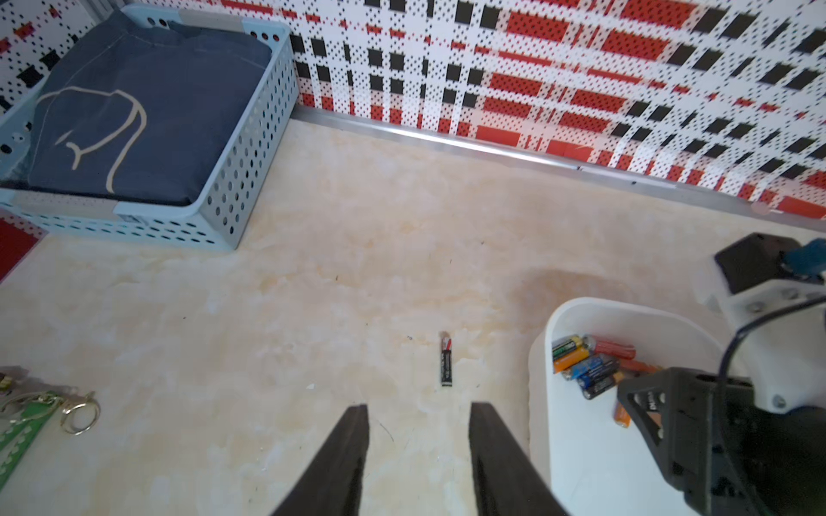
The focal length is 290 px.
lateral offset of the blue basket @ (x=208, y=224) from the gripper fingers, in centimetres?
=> left 19.5 centimetres
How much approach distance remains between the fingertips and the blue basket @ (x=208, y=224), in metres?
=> 0.191 metres
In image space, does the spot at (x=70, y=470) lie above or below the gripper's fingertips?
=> below
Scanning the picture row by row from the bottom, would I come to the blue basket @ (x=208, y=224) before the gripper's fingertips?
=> no
